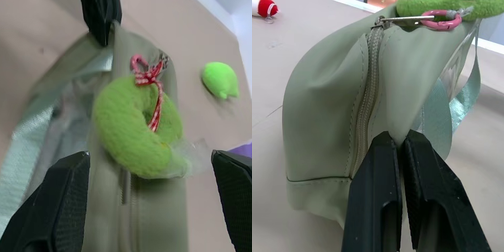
distance from the plush located at <136, 127> to the surface at <171, 203> is roughly 4.5 centimeters
The camera is separated from the surface at <232, 38> by 83.9 centimeters.
The range from the camera to the plush located at <136, 127> is 13.0 centimeters.
Looking through the camera, the surface at <56, 216> is about 6.4 centimeters away.
